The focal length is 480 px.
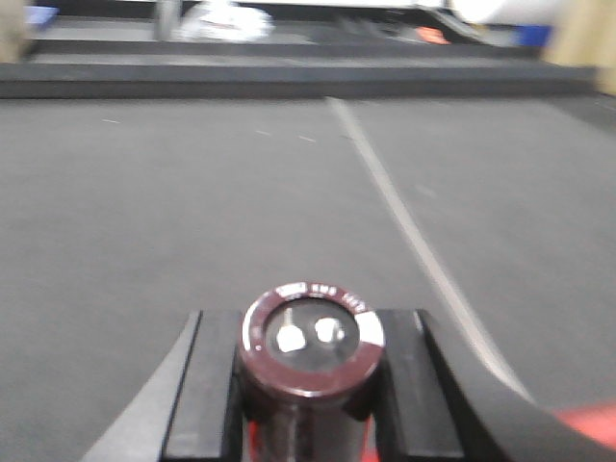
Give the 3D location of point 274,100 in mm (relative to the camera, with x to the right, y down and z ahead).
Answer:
(-68, -264, 1071)

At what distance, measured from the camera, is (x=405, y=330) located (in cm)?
10.1

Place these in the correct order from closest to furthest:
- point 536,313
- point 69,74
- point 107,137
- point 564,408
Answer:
point 564,408, point 536,313, point 107,137, point 69,74

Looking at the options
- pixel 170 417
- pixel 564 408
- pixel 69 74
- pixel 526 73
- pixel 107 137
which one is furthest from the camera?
pixel 526 73

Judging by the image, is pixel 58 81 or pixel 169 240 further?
pixel 58 81

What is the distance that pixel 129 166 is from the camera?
80.4 cm

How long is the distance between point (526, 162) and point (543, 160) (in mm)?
42

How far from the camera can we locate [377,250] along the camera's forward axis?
2.270ft

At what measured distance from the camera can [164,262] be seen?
63.4 centimetres

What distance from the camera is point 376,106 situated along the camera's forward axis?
3.610 ft

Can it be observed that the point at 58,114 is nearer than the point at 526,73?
Yes

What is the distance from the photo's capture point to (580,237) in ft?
2.49

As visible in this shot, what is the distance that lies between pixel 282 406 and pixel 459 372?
0.110 feet

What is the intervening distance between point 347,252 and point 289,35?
45.08 inches

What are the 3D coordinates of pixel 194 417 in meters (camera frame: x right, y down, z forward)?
(-0.018, 0.033, 0.080)

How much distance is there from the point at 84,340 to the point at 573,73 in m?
1.25

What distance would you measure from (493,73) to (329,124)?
1.469 feet

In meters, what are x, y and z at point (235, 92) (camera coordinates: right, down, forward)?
(-0.148, -0.265, 1.010)

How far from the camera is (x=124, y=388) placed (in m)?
0.48

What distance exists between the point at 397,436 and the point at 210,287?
1.821 feet

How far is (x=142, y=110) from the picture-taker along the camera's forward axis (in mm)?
968

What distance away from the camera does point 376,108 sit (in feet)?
3.58

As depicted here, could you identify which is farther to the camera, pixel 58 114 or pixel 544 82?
pixel 544 82
